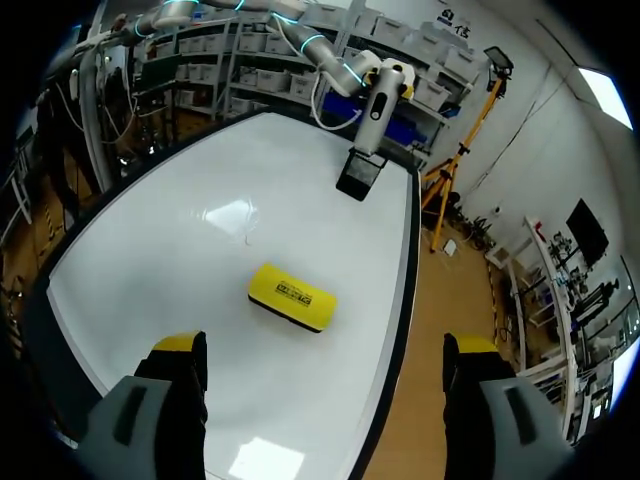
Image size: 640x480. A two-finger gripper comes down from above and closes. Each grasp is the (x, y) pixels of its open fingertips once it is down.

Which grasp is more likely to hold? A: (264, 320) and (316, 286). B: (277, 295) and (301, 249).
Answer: A

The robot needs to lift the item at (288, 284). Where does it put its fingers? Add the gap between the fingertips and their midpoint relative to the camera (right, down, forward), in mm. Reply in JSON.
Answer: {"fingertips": [[277, 329], [302, 276]], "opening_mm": 86, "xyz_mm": [-45, 75, 268]}

